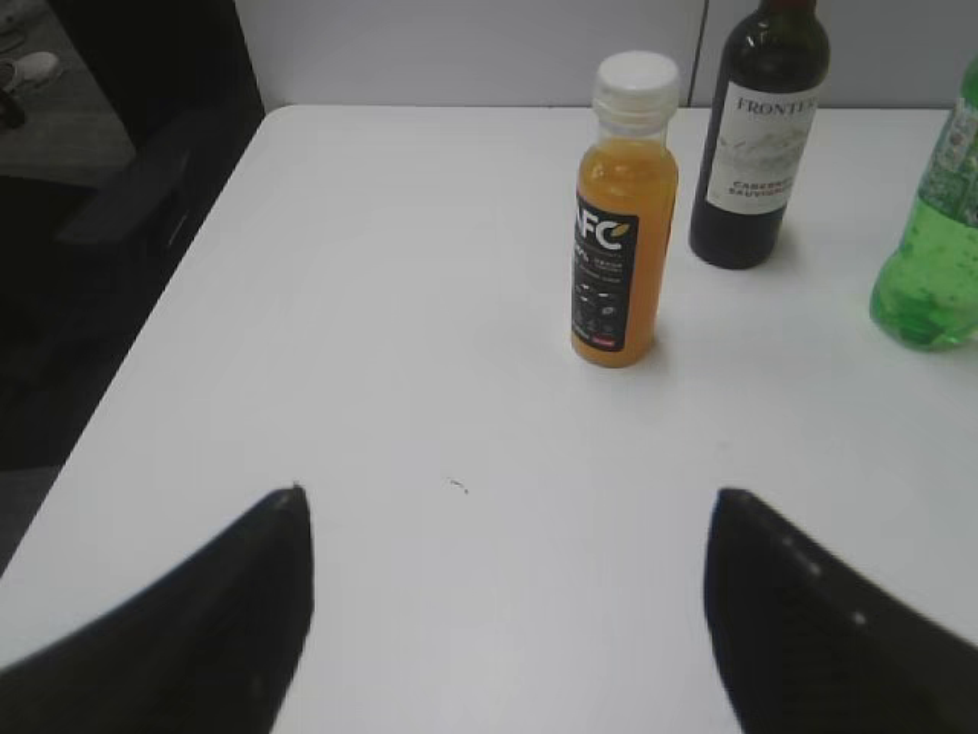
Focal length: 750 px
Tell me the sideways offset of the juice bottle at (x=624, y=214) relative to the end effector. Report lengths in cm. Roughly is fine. Probably 6 cm to the right.
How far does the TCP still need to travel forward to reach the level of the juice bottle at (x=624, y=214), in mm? Close to 281 mm.
